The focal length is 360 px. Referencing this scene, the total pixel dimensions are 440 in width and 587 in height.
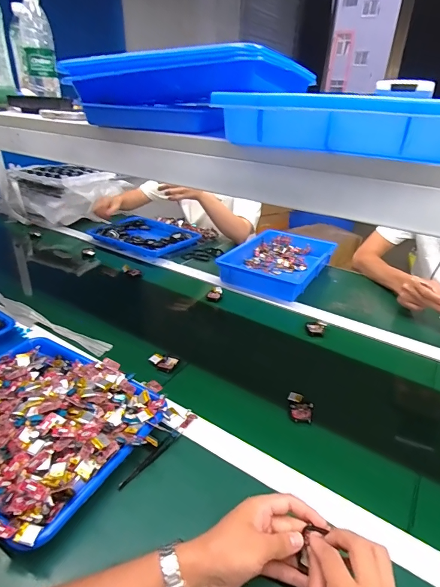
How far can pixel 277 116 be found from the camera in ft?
1.002

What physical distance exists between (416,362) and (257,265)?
0.486 m

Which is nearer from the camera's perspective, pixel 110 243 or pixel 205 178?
pixel 205 178

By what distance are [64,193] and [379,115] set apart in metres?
1.175

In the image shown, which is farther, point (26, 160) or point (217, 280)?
point (26, 160)

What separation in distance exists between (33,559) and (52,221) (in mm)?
1053

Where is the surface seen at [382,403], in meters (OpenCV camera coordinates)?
(0.549, 0.368, 1.202)

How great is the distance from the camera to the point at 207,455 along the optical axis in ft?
1.681

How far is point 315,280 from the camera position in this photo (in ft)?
3.563

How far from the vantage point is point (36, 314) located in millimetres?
770

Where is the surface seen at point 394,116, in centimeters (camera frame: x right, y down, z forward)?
(13.2, -13.4, 26.6)

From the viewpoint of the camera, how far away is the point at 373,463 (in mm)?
512

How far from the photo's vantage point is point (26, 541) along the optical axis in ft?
1.251

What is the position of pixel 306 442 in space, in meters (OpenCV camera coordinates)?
(0.136, 0.233, 0.562)

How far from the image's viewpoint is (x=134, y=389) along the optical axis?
0.573 metres

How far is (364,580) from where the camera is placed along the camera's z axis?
1.004ft

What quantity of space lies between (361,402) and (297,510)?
97.0 centimetres

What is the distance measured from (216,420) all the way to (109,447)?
7.80 inches

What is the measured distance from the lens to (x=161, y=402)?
543 mm

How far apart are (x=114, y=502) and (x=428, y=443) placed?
3.231 ft

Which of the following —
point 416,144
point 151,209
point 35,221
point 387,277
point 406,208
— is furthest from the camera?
point 151,209

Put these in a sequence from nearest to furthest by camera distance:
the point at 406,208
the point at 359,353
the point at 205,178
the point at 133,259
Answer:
the point at 406,208
the point at 205,178
the point at 359,353
the point at 133,259

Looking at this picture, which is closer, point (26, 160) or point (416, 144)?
point (416, 144)
